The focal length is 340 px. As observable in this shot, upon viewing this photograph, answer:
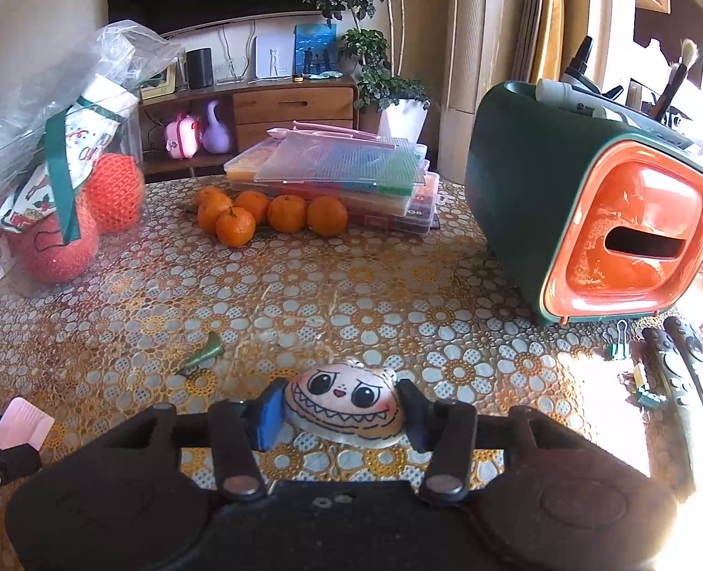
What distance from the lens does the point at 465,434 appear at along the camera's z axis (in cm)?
7.3

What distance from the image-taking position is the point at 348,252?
0.27 m

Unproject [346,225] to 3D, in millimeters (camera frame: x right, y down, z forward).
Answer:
(-4, -53, 301)

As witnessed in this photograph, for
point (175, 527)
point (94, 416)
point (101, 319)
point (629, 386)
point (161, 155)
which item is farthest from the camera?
point (161, 155)

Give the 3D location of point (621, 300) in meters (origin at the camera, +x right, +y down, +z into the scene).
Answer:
(0.191, 0.007, 0.189)

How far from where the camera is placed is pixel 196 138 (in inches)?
53.40

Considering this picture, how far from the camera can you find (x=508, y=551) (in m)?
0.04

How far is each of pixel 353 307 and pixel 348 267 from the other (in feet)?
0.14

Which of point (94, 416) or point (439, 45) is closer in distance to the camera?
point (94, 416)

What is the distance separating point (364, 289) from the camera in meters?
0.24

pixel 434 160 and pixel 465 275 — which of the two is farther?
pixel 434 160

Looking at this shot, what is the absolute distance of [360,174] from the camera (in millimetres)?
283

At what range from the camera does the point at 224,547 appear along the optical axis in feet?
0.12

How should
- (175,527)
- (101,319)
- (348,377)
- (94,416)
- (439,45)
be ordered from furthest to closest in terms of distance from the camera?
(439,45) > (101,319) > (94,416) > (348,377) > (175,527)

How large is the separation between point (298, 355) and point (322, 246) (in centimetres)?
11.1

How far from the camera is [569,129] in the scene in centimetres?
13.4

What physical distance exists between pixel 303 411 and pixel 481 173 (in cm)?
21.0

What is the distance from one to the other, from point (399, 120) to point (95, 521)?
1.48 m

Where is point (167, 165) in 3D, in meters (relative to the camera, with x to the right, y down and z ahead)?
(-0.853, -0.574, 1.384)

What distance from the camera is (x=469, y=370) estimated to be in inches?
7.30

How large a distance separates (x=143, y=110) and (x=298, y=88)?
29.04 inches

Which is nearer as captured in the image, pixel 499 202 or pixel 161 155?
pixel 499 202

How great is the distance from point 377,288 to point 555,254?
0.12 m
